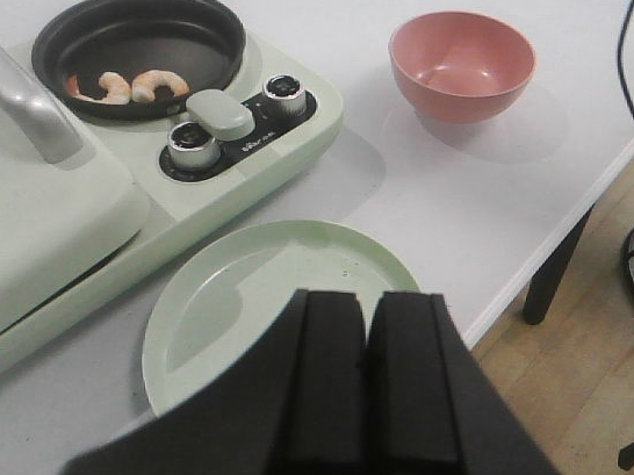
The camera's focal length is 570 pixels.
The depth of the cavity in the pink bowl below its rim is 4.9 cm.
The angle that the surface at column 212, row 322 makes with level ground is 2 deg.
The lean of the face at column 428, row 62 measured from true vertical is 35 deg.
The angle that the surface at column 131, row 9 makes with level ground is 64 deg.
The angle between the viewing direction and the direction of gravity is 37 deg.
